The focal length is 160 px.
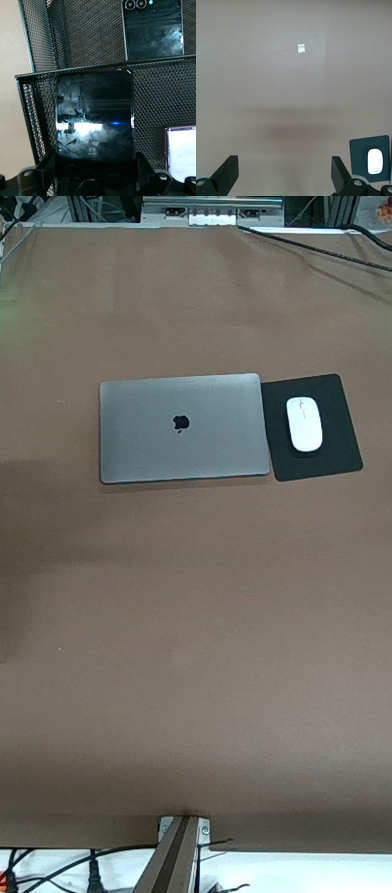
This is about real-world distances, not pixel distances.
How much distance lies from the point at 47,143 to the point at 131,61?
0.122 m

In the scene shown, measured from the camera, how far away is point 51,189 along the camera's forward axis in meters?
0.166

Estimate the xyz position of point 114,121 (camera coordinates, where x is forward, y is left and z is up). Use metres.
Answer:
(0.141, -0.015, -0.021)

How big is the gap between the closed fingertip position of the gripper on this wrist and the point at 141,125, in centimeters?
15.1

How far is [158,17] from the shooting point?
18.3cm

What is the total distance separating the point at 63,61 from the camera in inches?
10.28

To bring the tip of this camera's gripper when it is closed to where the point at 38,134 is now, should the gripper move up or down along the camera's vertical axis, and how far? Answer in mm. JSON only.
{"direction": "up", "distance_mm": 23}

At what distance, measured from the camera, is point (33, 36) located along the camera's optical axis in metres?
0.166

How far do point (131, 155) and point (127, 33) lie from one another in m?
0.139

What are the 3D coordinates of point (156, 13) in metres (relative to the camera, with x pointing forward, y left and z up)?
(0.182, -0.069, 0.101)

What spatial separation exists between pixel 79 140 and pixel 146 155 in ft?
0.669

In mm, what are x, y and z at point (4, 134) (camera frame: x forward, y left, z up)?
(321, 184, -71)

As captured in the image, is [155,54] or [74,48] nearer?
[155,54]

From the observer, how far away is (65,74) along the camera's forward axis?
15.0 cm

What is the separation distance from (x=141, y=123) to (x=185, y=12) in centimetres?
20.3

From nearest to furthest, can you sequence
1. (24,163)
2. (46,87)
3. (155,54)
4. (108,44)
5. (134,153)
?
1. (134,153)
2. (46,87)
3. (155,54)
4. (108,44)
5. (24,163)

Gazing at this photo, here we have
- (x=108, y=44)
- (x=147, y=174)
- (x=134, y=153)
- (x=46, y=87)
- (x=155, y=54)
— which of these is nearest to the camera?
(x=147, y=174)

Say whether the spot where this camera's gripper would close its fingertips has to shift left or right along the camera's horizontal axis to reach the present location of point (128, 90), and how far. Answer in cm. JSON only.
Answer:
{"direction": "right", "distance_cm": 2.7}

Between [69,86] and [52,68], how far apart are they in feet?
0.237

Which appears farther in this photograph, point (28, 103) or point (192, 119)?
point (192, 119)

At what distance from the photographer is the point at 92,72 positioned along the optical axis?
0.149 meters

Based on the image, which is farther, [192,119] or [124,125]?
[192,119]

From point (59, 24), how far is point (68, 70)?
0.498ft

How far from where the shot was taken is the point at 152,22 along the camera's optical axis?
0.184 m

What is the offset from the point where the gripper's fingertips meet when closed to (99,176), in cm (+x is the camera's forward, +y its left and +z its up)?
(-2.5, -0.1, -0.9)

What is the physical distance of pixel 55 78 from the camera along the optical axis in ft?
0.499

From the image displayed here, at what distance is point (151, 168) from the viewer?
0.377ft
